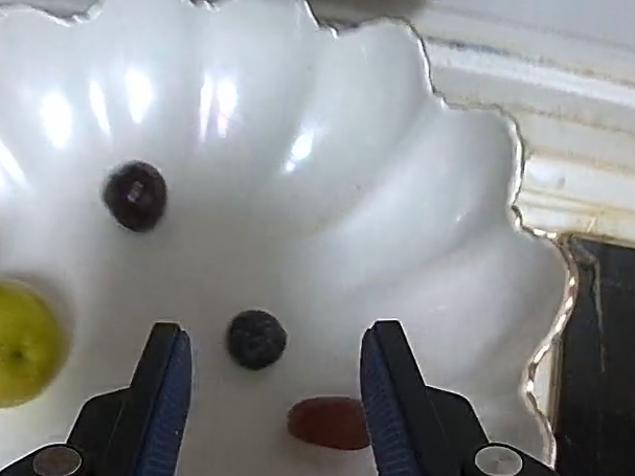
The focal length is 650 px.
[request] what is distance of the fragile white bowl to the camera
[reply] approximately 27.6 centimetres
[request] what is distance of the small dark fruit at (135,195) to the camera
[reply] approximately 26.1 centimetres
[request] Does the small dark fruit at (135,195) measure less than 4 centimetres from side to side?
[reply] yes
